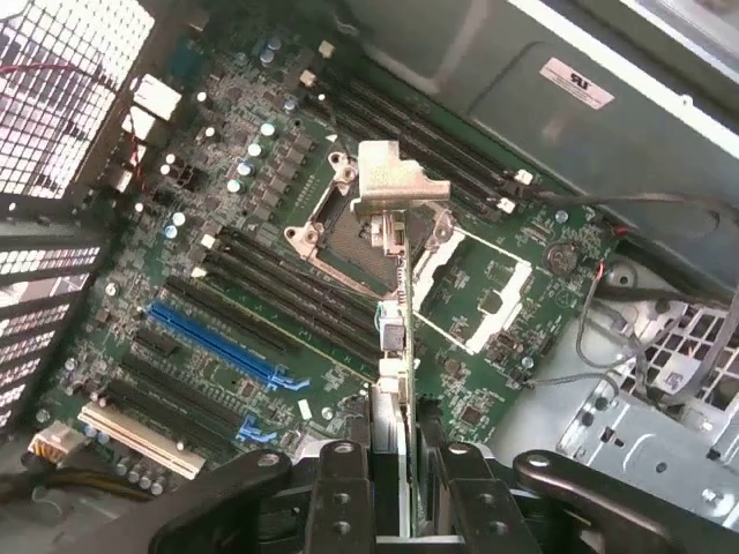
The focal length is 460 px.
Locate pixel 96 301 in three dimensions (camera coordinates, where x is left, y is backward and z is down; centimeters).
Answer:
(18.0, -29.8, 1.3)

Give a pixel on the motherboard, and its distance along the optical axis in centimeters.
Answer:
(230,264), 29.0 centimeters

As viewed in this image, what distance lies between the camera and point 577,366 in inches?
12.68

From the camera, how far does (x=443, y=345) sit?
30.7 cm

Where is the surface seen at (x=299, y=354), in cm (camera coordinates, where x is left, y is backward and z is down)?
(4.6, -30.5, 4.8)

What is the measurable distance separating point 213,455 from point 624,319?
1.000 ft

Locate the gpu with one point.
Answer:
(401, 307)

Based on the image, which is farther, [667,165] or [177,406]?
[177,406]

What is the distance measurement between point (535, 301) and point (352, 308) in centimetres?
12.3

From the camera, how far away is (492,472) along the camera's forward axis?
4.24 inches

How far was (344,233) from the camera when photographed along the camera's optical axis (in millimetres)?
295

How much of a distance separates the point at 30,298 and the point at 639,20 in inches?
11.81

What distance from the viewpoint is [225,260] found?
29.0cm

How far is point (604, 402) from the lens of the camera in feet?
1.068

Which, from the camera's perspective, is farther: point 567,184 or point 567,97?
point 567,184

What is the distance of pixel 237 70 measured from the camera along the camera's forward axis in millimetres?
284

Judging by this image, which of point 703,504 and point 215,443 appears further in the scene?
point 215,443

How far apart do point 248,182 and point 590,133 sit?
198 millimetres

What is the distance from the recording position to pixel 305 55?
28.3 centimetres
